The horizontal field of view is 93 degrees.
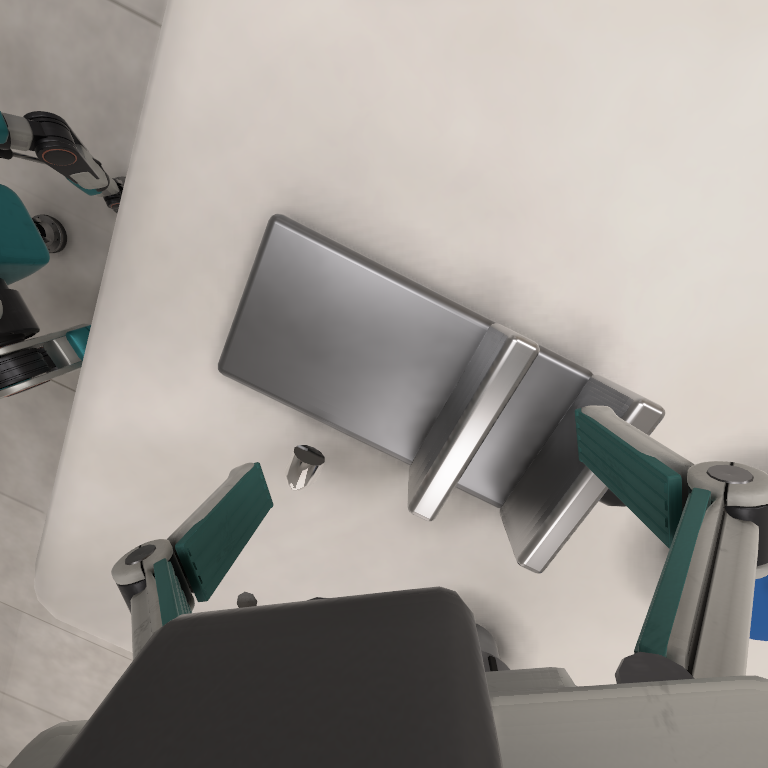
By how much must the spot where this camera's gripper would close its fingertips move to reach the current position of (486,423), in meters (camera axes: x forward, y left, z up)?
(0.041, -0.046, 0.012)

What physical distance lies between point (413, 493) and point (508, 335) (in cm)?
11.4

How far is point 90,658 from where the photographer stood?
143.4 centimetres

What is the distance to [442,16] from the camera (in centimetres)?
22.8

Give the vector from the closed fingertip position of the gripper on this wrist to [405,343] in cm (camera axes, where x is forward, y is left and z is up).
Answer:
(9.4, -0.2, 6.4)

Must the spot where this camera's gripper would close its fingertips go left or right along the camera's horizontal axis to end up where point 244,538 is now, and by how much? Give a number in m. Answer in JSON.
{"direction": "left", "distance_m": 0.071}

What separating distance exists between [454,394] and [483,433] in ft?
0.15

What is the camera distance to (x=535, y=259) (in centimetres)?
26.0

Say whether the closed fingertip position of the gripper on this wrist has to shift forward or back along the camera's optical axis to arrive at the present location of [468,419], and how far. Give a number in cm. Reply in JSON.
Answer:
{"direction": "forward", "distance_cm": 4.2}

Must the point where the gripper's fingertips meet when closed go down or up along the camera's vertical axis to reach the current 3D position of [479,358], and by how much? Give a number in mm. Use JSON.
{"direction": "up", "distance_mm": 52}

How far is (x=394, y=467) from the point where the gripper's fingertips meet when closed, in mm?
150

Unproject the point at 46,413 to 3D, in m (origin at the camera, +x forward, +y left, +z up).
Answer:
(1.152, 1.071, -0.094)

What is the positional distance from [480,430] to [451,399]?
4.7cm

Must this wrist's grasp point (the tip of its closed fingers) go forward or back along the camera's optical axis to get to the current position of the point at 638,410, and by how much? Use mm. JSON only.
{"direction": "forward", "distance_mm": 32}

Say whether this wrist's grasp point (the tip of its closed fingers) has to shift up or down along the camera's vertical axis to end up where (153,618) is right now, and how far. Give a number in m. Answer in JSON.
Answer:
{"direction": "down", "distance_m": 0.023}

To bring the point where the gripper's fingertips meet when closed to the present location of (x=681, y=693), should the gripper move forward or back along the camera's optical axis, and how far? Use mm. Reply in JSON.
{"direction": "back", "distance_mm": 130}

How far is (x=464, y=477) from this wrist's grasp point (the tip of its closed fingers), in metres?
0.13

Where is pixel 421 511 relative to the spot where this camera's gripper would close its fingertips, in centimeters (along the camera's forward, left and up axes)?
(6.1, -1.0, -4.5)

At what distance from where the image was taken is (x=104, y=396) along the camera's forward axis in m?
0.32

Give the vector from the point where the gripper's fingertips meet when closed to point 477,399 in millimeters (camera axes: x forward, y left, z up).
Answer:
(39, -40, 26)
